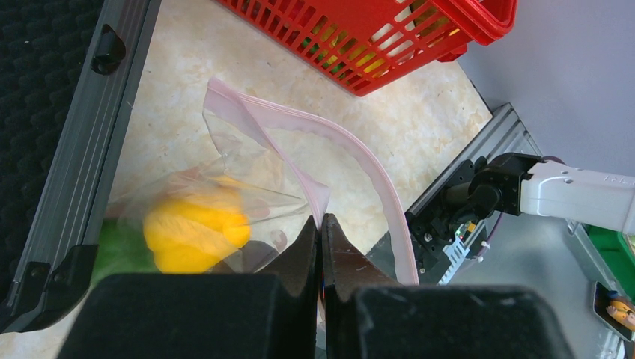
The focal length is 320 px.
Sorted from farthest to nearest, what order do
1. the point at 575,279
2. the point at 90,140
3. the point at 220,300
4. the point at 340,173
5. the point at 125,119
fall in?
the point at 575,279, the point at 340,173, the point at 125,119, the point at 90,140, the point at 220,300

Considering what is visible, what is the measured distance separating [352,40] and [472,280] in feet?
1.420

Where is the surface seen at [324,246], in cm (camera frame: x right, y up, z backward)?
(0.1, -2.2, -10.6)

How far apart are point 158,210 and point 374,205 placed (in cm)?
31.1

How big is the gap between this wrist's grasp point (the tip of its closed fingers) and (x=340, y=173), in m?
0.332

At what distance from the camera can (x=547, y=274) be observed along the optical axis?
25.20 inches

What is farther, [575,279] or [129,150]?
[575,279]

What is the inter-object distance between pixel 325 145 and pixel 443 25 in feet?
0.729

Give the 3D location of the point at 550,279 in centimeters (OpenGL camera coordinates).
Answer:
(45.5, -20.0, -64.0)

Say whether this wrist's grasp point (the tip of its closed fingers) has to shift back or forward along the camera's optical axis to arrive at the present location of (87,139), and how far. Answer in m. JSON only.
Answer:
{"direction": "forward", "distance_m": 0.045}

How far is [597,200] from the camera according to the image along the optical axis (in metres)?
0.357

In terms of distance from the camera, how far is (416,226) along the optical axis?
1.670ft

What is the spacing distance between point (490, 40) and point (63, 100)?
0.355 m

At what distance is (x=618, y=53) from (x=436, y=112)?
303mm

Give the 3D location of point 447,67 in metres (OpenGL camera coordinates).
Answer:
(0.248, 0.223, -0.641)

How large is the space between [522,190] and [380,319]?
459 mm

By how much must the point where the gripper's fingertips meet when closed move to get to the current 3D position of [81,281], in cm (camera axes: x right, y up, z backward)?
(-14.2, -4.1, -3.9)

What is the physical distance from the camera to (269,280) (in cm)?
3.4

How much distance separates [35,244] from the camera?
16.8 centimetres

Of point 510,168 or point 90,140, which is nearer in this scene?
point 90,140

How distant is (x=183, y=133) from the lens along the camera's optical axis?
39.0cm

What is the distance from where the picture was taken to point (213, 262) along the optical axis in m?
0.279

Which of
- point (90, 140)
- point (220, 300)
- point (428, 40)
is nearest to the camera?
point (220, 300)

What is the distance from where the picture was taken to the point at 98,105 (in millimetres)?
201

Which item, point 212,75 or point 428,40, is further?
point 212,75

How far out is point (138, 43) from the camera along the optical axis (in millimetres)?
228

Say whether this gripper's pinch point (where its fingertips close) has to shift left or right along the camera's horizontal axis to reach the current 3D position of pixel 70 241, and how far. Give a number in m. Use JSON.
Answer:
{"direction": "left", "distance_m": 0.146}
